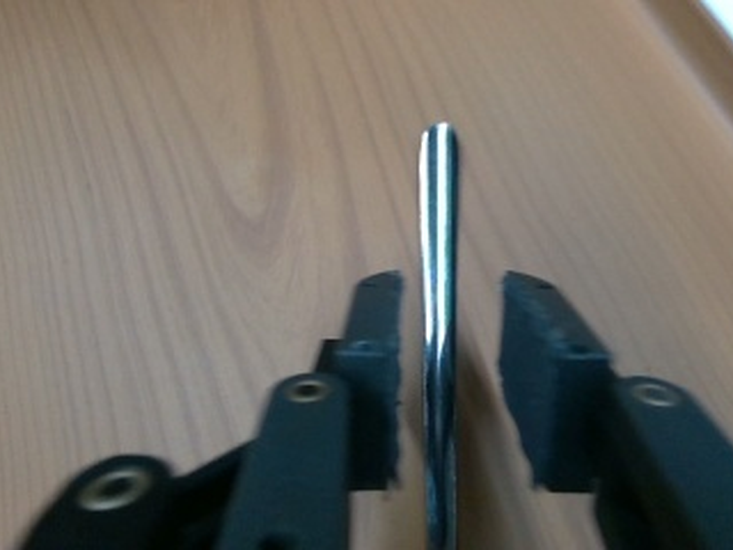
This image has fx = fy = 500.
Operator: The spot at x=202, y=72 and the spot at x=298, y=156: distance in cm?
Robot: approximately 5 centimeters
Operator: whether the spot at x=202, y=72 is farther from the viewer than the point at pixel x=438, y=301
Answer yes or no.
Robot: yes
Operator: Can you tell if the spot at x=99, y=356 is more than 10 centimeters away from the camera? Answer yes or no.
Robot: yes
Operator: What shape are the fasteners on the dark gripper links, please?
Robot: Round
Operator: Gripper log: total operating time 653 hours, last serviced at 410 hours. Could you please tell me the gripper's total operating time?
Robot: 653 hours
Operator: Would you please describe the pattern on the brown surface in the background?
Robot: Wood grain lines
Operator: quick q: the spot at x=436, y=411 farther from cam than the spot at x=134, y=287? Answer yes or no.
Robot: no
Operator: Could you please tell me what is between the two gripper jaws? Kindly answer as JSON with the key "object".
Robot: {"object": "thin, shiny metal rod or handle"}
